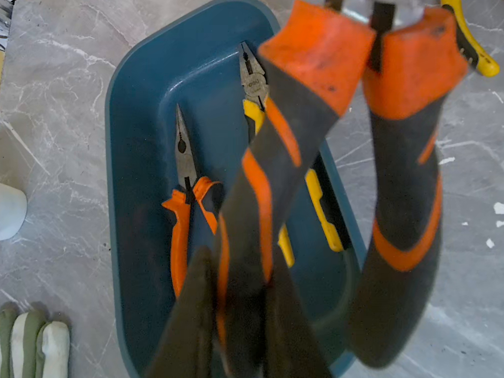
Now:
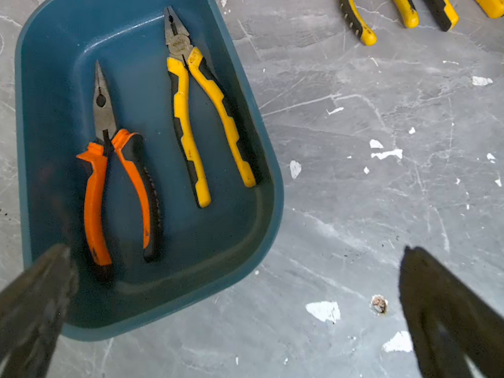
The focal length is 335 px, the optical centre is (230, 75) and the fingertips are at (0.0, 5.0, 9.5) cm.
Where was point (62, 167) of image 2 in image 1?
[151, 212]
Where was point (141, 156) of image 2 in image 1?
[221, 206]
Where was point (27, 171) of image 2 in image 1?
[116, 218]
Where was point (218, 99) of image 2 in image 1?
[297, 149]
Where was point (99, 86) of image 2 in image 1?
[179, 131]
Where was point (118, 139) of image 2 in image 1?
[199, 188]
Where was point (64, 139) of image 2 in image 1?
[152, 181]
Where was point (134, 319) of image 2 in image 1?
out of view
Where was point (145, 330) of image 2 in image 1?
out of view
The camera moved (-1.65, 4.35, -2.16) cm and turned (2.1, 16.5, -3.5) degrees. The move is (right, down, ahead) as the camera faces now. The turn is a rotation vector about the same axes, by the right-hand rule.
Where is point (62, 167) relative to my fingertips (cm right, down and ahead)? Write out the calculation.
Same point in image 1: (151, 212)
Lens distortion: small
With the camera's turn undone = (151, 212) rotated by (-2.1, -16.5, 3.5) degrees = (25, 236)
Disparity in y = 236 - 167 = 69 px
Pixels from centre = 236 - 75 = 161 px
Depth = (focal length × move down - pixels from centre × move ahead) / disparity = (335 × 4.35 - 161 × (-2.16)) / 69 = (1457.25 - (-347.76)) / 69 = 1805.01 / 69 = 26.2 cm
Right of the camera ≈ -13.2 cm
Down from the camera ≈ 6.8 cm
Offset = (right, down, depth) - fingertips = (-13.2, 6.8, 26.2) - (0.0, 5.0, 9.5) = (-13.2, 1.8, 16.7) cm
Would the fingertips close on that exact spot? no
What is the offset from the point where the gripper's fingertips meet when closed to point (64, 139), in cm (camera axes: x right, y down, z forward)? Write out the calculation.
Same point in image 1: (152, 181)
Lens distortion: small
With the camera's turn undone = (152, 181) rotated by (-2.1, -16.5, 3.5) degrees = (30, 200)
Disparity in y = 200 - 139 = 61 px
Pixels from centre = 200 - 75 = 125 px
Depth = (focal length × move down - pixels from centre × move ahead) / disparity = (335 × 4.35 - 125 × (-2.16)) / 61 = (1457.25 - (-270)) / 61 = 1727.25 / 61 = 28.3 cm
Right of the camera ≈ -14.1 cm
Down from the camera ≈ 5.1 cm
Offset = (right, down, depth) - fingertips = (-14.1, 5.1, 28.3) - (0.0, 5.0, 9.5) = (-14.1, 0.1, 18.8) cm
Would the fingertips close on that exact spot? no
